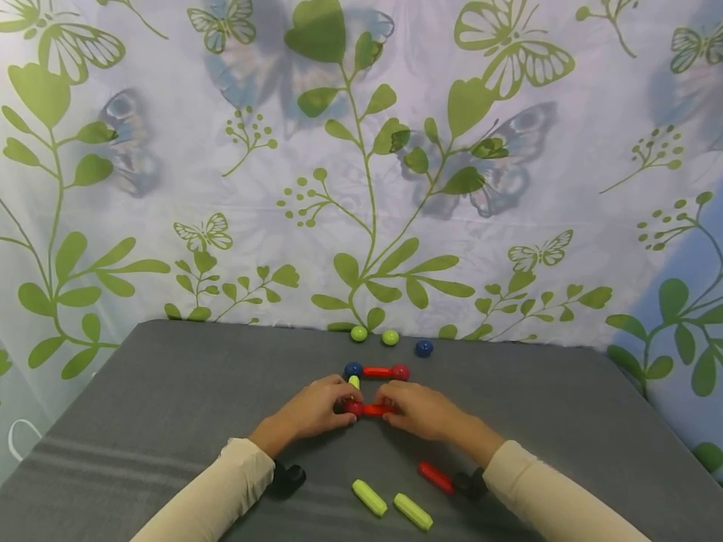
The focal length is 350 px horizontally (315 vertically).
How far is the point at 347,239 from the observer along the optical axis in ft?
2.127

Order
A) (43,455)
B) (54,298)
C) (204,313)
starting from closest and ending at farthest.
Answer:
(43,455), (54,298), (204,313)

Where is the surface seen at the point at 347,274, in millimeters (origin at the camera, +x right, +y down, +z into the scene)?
(-28, 7, 692)

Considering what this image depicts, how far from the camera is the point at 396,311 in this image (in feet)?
2.449

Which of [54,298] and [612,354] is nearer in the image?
[54,298]

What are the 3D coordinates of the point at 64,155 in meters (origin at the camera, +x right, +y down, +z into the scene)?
(-0.448, -0.193, 0.498)

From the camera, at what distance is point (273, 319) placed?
0.764 meters

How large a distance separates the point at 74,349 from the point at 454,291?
0.729m

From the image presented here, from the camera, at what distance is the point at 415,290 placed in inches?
28.08

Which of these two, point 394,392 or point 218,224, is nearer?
point 394,392

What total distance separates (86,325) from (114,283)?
102 mm

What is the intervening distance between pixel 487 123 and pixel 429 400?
45.0cm

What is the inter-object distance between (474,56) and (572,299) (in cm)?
53.1

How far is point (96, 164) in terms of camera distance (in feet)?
1.758

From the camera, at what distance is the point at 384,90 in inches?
19.68

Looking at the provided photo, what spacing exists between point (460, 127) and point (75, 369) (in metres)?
0.816

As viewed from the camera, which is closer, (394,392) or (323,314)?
(394,392)

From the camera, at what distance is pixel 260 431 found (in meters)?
0.461

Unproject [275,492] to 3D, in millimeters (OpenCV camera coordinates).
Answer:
(-115, 328, 464)

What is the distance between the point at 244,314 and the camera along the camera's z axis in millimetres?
750

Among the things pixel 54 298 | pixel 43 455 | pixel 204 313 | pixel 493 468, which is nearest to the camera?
pixel 493 468

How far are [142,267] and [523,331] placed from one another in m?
0.813

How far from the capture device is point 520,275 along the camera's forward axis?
0.690m
